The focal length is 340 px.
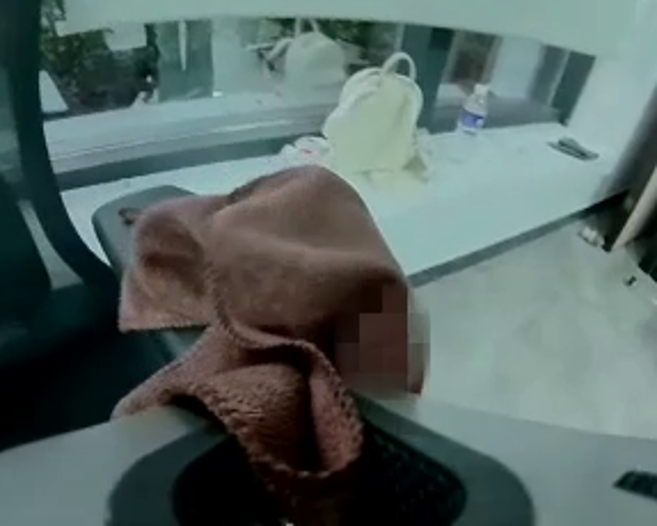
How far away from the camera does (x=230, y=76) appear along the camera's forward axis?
996 mm

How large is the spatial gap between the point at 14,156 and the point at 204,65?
0.86 meters

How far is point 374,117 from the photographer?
0.72 metres

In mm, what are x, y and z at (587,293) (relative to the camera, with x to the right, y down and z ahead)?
(1012, 146, 1206)

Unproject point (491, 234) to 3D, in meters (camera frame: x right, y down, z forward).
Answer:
(0.556, -0.088, 1.129)

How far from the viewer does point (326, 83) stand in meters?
0.96

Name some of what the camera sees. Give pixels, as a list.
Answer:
- cloth (271, 307)

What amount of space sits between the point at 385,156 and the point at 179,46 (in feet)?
2.67

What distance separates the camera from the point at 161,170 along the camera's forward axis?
0.74 meters

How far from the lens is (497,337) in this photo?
1.04 metres

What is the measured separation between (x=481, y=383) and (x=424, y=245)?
42.5cm

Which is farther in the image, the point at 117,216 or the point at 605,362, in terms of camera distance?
the point at 605,362

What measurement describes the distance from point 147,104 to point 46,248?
2.529 feet

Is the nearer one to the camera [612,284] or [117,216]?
[117,216]

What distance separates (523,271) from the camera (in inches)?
49.05

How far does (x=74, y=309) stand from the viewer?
0.40 meters

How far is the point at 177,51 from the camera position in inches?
38.39

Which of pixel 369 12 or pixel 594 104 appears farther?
pixel 594 104
